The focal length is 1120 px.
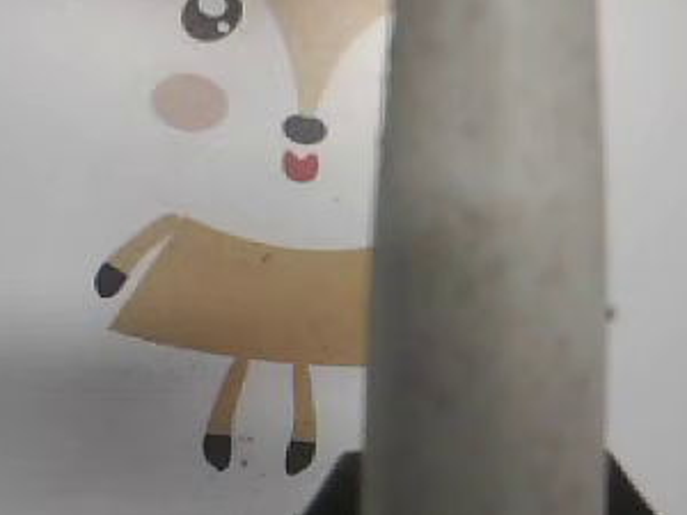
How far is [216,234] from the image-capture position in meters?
0.223

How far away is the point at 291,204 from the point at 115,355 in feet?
0.146

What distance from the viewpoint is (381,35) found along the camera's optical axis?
0.223 meters

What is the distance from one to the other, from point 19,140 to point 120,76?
0.022m

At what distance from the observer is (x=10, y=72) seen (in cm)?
21.8

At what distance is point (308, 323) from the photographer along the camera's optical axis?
8.88 inches

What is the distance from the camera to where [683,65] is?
0.229 meters

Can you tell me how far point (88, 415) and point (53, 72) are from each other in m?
0.065

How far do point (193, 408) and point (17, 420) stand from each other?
0.105ft

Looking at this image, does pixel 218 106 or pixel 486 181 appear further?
pixel 218 106

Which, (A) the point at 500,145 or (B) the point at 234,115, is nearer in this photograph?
(A) the point at 500,145

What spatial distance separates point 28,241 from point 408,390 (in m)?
0.153

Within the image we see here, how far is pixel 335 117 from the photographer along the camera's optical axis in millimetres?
223

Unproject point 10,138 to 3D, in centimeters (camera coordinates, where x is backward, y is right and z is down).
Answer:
(-21.9, -6.1, -2.2)

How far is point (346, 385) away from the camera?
0.745 feet

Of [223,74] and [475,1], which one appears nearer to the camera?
[475,1]

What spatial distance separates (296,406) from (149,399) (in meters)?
0.028

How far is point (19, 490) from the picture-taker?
0.223m

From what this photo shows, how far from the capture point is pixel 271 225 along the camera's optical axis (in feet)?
0.734

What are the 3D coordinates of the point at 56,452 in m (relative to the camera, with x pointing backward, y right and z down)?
(-0.223, -0.054, 0.037)

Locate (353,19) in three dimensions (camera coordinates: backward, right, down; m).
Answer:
(-0.222, 0.002, -0.046)
